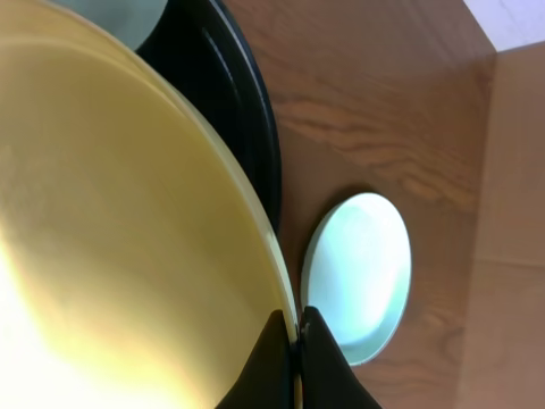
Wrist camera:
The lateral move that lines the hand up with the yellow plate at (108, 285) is 6.0cm to the left.
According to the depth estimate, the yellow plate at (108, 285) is 12.5cm from the camera.
